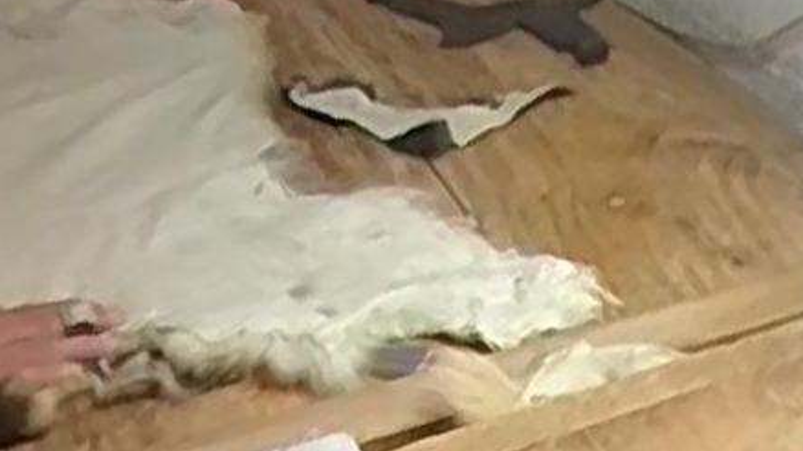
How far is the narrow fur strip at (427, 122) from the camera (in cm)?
109.8
